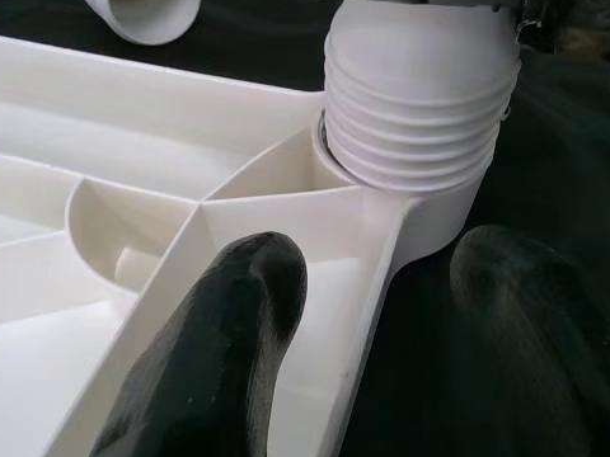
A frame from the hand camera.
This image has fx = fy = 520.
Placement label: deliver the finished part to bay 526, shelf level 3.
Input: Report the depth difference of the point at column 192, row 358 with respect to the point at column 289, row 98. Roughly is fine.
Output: -0.12 m.
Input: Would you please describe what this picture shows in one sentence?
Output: Two dark gripper fingers are in front of a white plastic frame with raised ribs, where a white ribbed cylindrical piece sits in a round corner socket against a dark background.
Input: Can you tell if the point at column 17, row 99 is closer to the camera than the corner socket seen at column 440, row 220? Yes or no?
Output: No.
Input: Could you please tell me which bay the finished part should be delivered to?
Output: The finished part should be delivered to bay 526.
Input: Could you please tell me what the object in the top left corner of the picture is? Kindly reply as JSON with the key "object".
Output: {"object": "white cylindrical plastic piece"}
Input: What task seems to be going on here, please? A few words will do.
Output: Fitting a ribbed part into a socket
